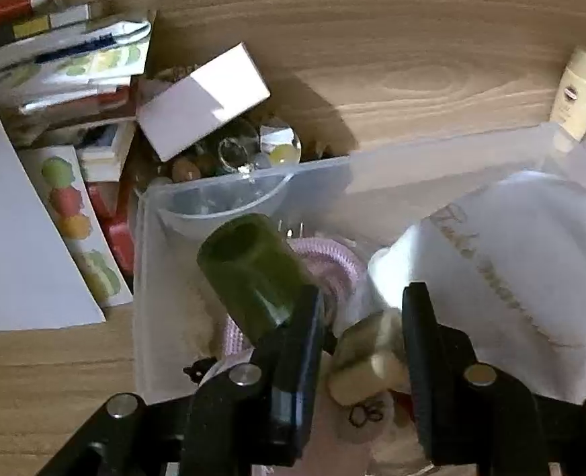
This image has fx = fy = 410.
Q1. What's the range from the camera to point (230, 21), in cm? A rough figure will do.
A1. 24 centimetres.

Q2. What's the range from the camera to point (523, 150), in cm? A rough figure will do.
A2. 23 centimetres.

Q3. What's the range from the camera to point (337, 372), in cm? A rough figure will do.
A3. 11 centimetres.

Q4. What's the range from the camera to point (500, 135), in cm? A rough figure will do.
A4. 22 centimetres.

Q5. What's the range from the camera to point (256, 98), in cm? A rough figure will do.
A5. 21 centimetres.

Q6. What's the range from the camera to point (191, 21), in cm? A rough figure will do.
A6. 24 centimetres.

